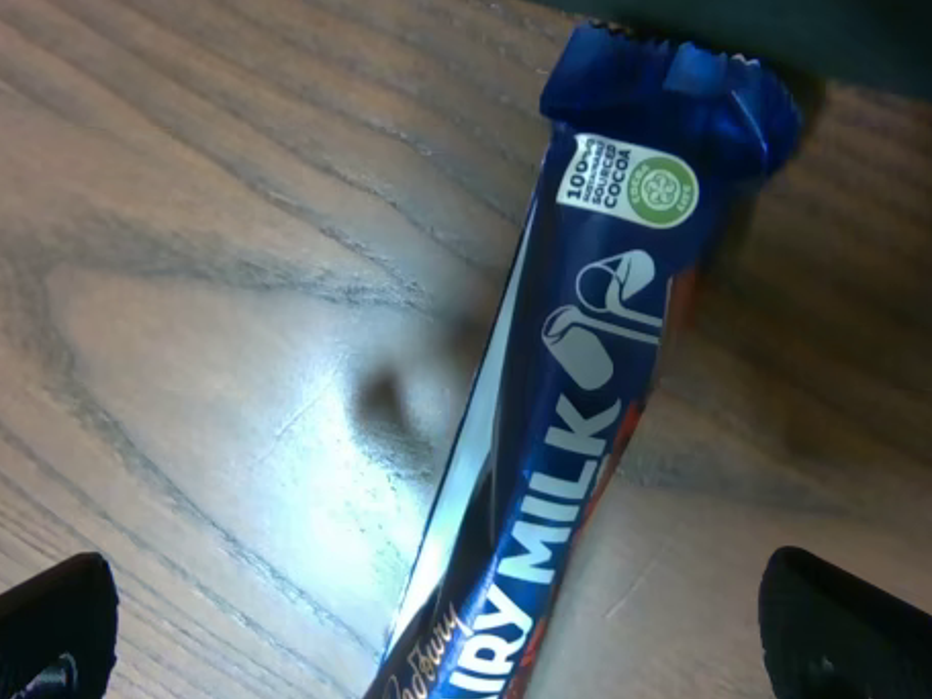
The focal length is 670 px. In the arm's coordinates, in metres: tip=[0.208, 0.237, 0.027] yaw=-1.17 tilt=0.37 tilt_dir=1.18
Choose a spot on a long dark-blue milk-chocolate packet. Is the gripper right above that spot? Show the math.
Long dark-blue milk-chocolate packet: at (675, 117)
Where the gripper would land: (451, 557)
Error right in the picture ≈ 0.030 m
Error up in the picture ≈ 0.069 m
Picture right, in the arm's axes = (cos(yaw), sin(yaw)) = (cos(-1.17), sin(-1.17)) = (0.390, -0.921)
Picture up, in the arm's axes = (-sin(yaw), cos(yaw)) = (0.921, 0.390)
Move = error right × picture right + error up × picture up = 0.030 × (0.390, -0.921) + 0.069 × (0.921, 0.390) = (0.075, -0.001) m
New position = tip + move = (0.208, 0.237) + (0.075, -0.001) = (0.283, 0.236) m
Distance to move = √(0.075² + (-0.001)²) = 0.075 m
Lined up (within 0.02 m)? 0.075 ≥ 0.02, so no
